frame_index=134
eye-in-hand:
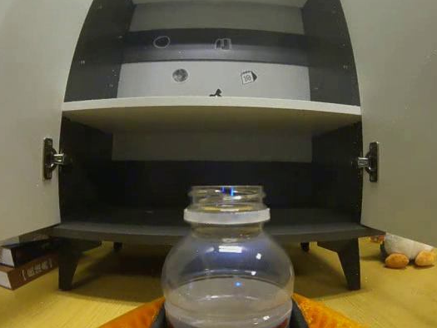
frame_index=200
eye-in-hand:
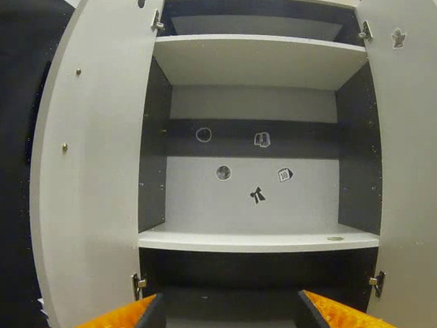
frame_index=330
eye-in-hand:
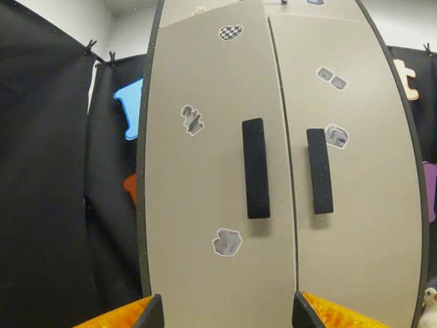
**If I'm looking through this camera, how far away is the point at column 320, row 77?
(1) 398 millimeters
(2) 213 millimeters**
1

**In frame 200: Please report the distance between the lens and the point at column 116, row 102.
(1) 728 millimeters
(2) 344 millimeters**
2

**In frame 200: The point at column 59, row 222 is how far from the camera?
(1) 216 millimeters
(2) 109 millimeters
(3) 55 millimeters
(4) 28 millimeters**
1

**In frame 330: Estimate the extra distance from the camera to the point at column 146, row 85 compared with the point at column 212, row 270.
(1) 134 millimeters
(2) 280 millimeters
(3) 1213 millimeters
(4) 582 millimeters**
1

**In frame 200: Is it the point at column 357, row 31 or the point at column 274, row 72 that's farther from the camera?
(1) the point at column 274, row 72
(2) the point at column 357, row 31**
1

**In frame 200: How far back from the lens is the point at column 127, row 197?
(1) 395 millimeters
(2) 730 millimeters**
1

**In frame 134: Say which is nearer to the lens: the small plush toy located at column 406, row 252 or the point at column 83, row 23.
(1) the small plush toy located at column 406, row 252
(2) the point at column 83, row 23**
2

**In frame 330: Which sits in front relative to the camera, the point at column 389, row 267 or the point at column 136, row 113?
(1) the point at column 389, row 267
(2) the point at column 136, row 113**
1

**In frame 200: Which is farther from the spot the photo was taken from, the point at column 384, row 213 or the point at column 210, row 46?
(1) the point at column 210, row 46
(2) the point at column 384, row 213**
1

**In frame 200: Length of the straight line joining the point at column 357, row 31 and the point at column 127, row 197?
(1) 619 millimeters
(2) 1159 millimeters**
1

